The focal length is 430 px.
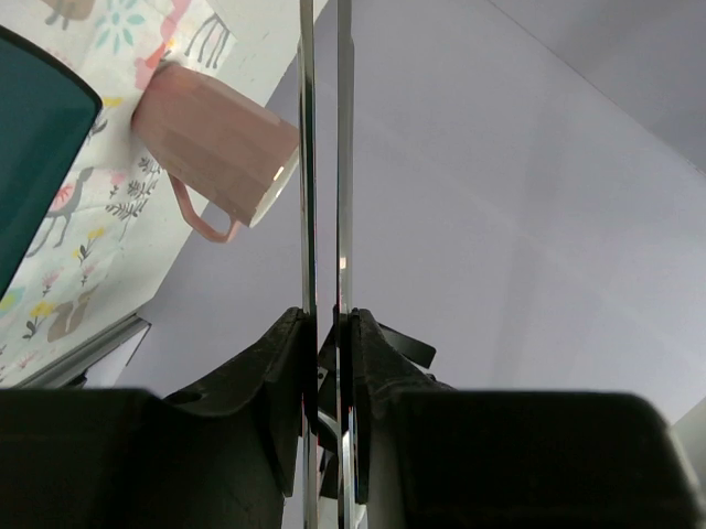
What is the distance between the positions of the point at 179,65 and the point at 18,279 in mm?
191

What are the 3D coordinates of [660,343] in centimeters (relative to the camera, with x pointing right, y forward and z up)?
(57.9, 78.5, -13.7)

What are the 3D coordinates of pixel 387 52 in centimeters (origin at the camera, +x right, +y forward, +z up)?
(6.8, 68.4, 34.4)

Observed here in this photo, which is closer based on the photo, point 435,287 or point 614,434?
point 614,434

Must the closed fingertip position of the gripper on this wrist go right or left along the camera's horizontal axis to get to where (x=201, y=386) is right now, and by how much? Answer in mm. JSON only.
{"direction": "left", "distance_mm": 21}

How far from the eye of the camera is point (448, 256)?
2.468 feet

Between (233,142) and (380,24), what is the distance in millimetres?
500

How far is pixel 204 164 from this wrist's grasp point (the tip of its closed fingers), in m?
0.20

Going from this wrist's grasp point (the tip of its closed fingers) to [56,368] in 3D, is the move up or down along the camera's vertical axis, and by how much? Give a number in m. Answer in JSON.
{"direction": "down", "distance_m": 0.094}

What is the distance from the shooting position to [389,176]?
0.72 meters

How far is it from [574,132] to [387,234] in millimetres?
349

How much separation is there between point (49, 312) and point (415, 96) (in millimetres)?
587

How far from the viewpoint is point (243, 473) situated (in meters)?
0.06

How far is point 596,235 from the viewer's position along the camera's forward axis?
745mm

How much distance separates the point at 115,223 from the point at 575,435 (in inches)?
16.64

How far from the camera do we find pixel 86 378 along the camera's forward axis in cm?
58.9

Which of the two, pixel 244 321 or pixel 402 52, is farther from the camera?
pixel 244 321

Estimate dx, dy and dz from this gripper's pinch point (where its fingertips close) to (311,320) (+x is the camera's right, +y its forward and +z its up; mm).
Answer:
(-4, -20, 1)

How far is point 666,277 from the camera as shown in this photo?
2.493ft

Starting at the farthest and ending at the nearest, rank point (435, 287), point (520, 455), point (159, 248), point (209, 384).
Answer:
1. point (435, 287)
2. point (159, 248)
3. point (209, 384)
4. point (520, 455)

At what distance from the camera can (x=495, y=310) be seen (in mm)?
773

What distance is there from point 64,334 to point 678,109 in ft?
2.82

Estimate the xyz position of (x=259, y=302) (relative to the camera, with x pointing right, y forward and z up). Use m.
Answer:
(-0.150, 0.769, -0.060)

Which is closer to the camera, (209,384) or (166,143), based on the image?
(209,384)

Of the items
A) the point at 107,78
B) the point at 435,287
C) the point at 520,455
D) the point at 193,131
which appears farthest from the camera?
the point at 435,287

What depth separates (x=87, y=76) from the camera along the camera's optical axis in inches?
9.26

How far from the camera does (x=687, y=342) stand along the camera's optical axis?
784 millimetres
